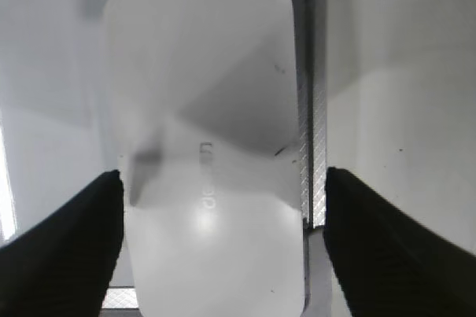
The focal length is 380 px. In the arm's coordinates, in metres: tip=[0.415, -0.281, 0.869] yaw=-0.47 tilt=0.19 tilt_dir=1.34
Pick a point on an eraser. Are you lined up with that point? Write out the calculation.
Eraser: at (209, 136)
Going straight down, the gripper lands at: (222, 186)
Error right in the picture ≈ -0.004 m
Error up in the picture ≈ 0.017 m
Picture right, in the arm's axes = (cos(yaw), sin(yaw)) = (cos(-0.47), sin(-0.47)) = (0.892, -0.453)
Picture up, in the arm's axes = (-sin(yaw), cos(yaw)) = (0.453, 0.892)
Move = error right × picture right + error up × picture up = -0.004 × (0.892, -0.453) + 0.017 × (0.453, 0.892) = (0.004, 0.017) m
Target = tip + move = (0.415, -0.281) + (0.004, 0.017) = (0.419, -0.264) m
Length of the move = √(0.004² + 0.017²) = 0.017 m
Lined up (within 0.02 m)? 0.017 < 0.02, so yes
